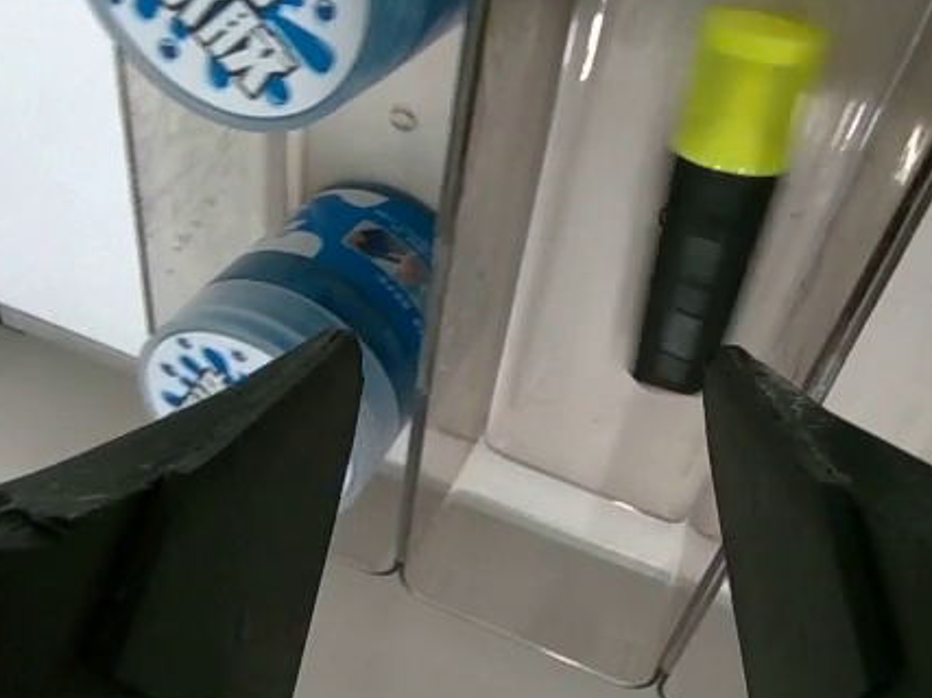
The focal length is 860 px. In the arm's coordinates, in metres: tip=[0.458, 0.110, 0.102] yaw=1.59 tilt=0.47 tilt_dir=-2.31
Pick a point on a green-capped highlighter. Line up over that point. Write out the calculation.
Green-capped highlighter: pixel (760, 59)
Spot straight below the gripper: (657, 159)
Error right in the picture ≈ 0.025 m
Error up in the picture ≈ 0.035 m
Picture right, in the arm's axes = (cos(yaw), sin(yaw)) = (cos(1.59), sin(1.59)) = (-0.019, 1.000)
Picture up, in the arm's axes = (-sin(yaw), cos(yaw)) = (-1.000, -0.019)
Move = error right × picture right + error up × picture up = 0.025 × (-0.019, 1.000) + 0.035 × (-1.000, -0.019) = (-0.035, 0.024) m
Goal = tip + move = (0.458, 0.110) + (-0.035, 0.024) = (0.423, 0.134) m
Distance to move = √((-0.035)² + 0.024²) = 0.042 m
Lined up before the move (within 0.02 m)? 0.042 ≥ 0.02, so no
